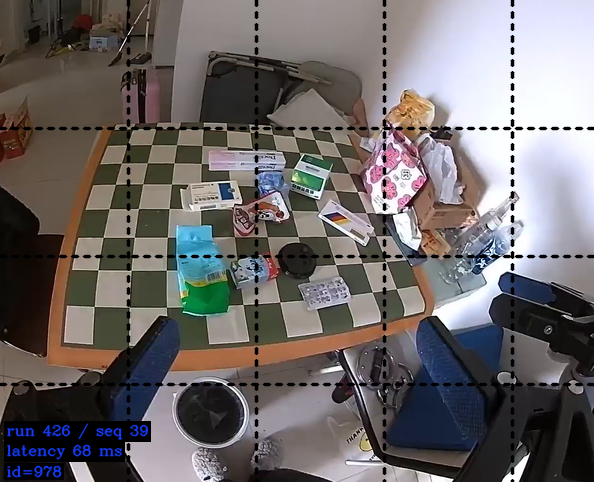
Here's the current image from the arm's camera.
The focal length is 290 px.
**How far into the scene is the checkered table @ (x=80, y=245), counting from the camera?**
The depth at the checkered table @ (x=80, y=245) is 0.48 m.

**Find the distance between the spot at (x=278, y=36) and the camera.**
As far as I can tell, the spot at (x=278, y=36) is 1.18 m from the camera.

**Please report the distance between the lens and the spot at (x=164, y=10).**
The range from the camera to the spot at (x=164, y=10) is 1.79 m.

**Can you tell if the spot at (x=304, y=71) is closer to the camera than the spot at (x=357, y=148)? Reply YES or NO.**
NO

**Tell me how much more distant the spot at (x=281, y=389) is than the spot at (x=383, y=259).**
In this image, the spot at (x=281, y=389) is behind the spot at (x=383, y=259) by roughly 0.40 m.

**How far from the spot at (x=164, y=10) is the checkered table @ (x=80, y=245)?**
Straight-line distance, the checkered table @ (x=80, y=245) to the spot at (x=164, y=10): 2.64 m.

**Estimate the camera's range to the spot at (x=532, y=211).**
The distance between the camera and the spot at (x=532, y=211) comes out to 0.63 m.

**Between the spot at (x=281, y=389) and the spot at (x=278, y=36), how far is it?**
Straight-line distance, the spot at (x=278, y=36) to the spot at (x=281, y=389): 1.68 m.

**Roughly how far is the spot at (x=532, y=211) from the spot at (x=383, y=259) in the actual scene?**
Taking depth into account, the spot at (x=532, y=211) and the spot at (x=383, y=259) are 0.49 m apart.

